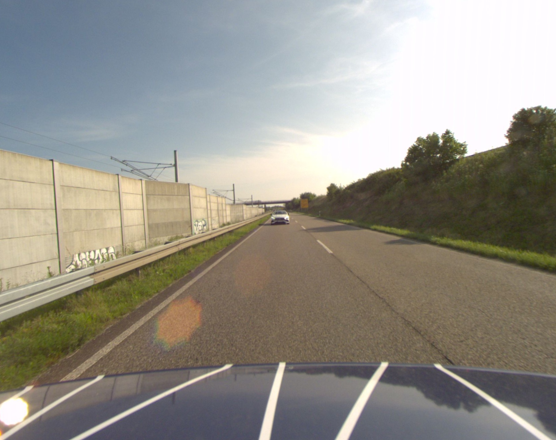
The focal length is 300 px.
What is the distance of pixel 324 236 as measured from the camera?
17.2 m

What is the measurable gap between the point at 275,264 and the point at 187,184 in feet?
58.7

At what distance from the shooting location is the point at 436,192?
22521 mm

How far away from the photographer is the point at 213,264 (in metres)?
9.54

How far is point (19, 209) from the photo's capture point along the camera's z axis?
10923 mm

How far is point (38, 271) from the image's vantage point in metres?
11.6

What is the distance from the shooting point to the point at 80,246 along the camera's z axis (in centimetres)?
1407

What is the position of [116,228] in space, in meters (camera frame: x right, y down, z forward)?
(-9.04, 0.44, 17.04)

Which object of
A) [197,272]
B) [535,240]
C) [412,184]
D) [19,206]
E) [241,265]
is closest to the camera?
[197,272]

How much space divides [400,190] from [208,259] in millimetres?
25277

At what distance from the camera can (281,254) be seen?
10.9 meters

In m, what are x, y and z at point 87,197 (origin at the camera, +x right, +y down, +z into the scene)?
(-9.19, -1.09, 14.73)

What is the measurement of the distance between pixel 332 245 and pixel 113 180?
498 inches

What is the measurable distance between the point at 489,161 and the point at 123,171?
100 ft

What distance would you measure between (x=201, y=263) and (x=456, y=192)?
56.1 feet

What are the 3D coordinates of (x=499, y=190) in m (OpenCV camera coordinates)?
(11.38, -1.54, 15.35)

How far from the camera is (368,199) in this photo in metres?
40.8

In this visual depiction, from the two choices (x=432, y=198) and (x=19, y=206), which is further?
(x=432, y=198)

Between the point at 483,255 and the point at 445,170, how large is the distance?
19.8m

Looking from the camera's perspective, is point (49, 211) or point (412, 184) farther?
point (412, 184)

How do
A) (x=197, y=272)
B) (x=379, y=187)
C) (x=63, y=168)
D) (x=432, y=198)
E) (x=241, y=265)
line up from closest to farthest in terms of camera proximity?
1. (x=197, y=272)
2. (x=241, y=265)
3. (x=63, y=168)
4. (x=432, y=198)
5. (x=379, y=187)

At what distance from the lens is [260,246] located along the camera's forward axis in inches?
533

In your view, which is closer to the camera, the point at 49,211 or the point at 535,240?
the point at 535,240
